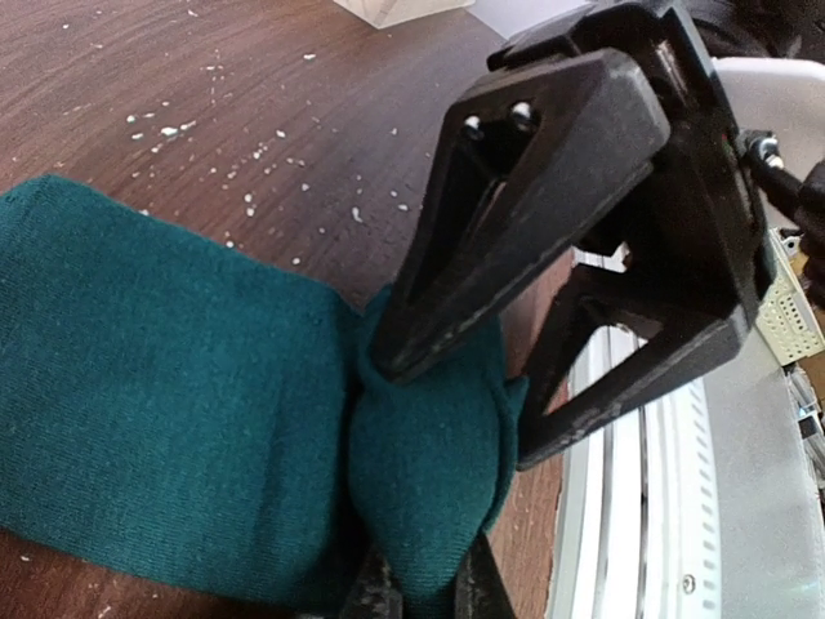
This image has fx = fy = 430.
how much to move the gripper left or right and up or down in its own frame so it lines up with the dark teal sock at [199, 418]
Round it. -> 5 cm to the left, then 3 cm up
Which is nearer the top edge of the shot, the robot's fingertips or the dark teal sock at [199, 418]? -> the dark teal sock at [199, 418]
